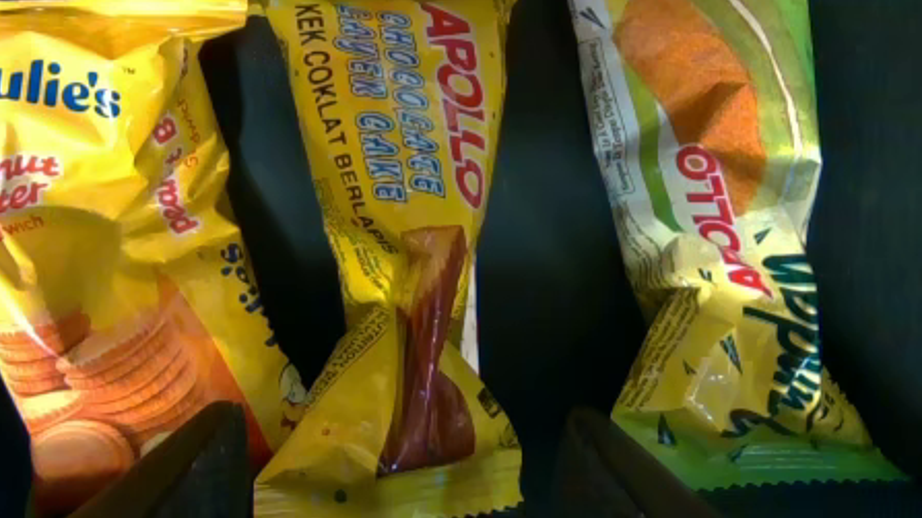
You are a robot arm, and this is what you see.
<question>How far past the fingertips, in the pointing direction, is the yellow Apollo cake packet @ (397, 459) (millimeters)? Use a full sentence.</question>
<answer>The along-axis distance from the fingertips to the yellow Apollo cake packet @ (397, 459) works out to 8 millimeters.</answer>
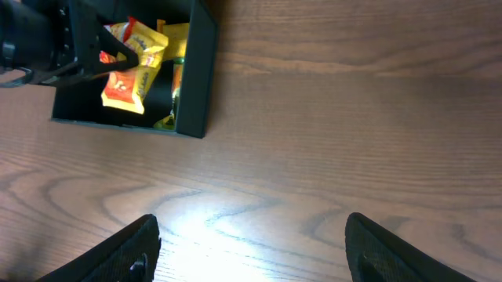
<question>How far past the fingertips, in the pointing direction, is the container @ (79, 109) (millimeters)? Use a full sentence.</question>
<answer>The along-axis distance from the fingertips to the container @ (79, 109) works out to 297 millimeters.</answer>
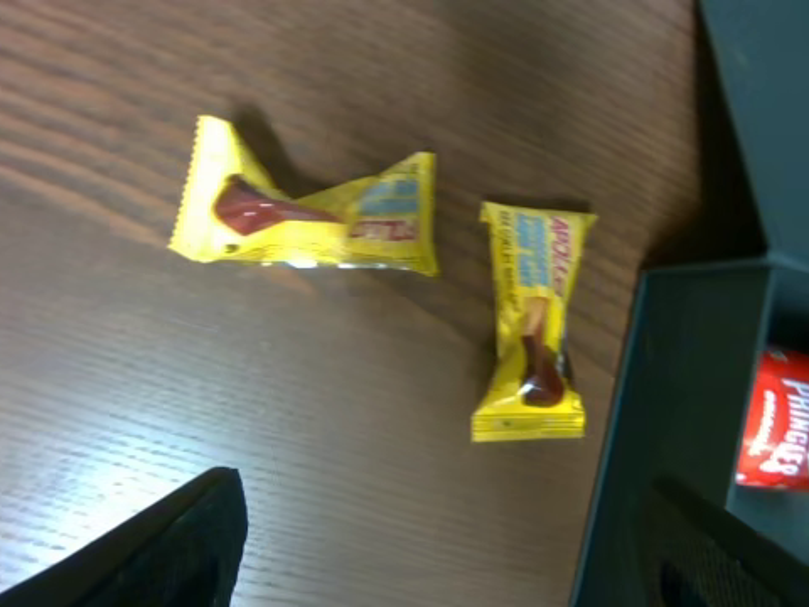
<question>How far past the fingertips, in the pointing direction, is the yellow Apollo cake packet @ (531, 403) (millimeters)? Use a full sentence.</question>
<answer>The along-axis distance from the fingertips to the yellow Apollo cake packet @ (531, 403) works out to 119 millimeters.</answer>
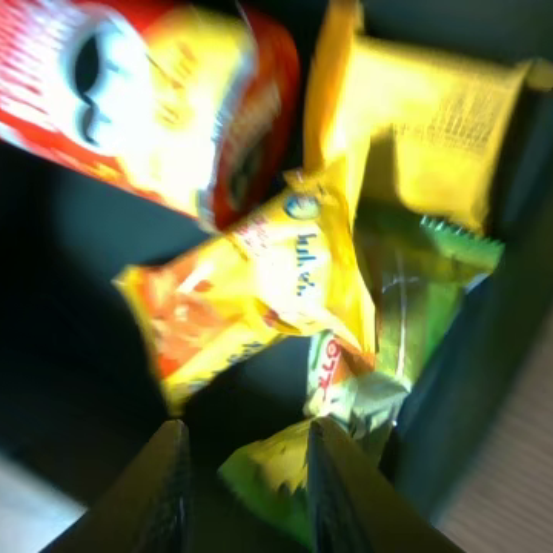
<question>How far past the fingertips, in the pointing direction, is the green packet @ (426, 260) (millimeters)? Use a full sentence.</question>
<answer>The along-axis distance from the fingertips to the green packet @ (426, 260) works out to 86 millimeters.</answer>
